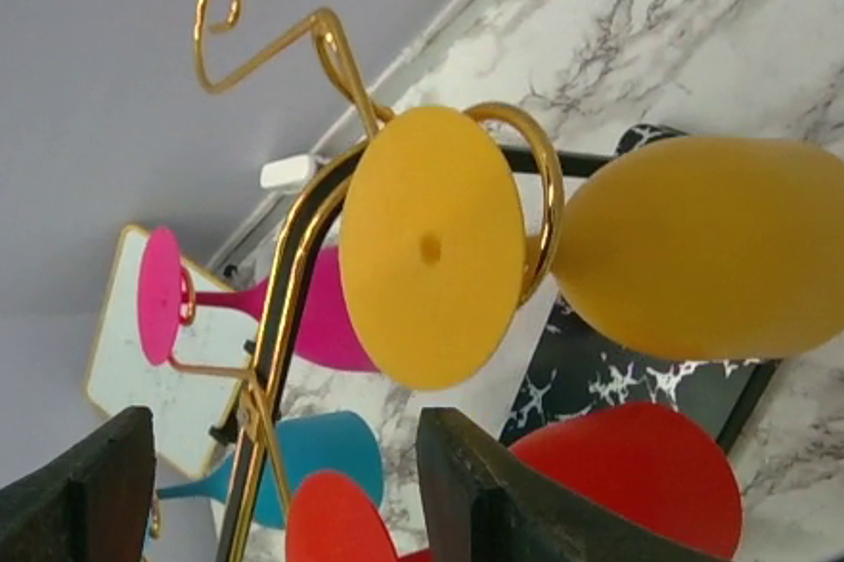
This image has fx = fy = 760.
Question: What's the horizontal offset of the gold hook at (324, 25) from the tool tip in this view? Round it.
Answer: 0.01 meters to the right

Question: How far from the camera would you say the gold hook at (324, 25) is? Round it.
Answer: 0.25 meters

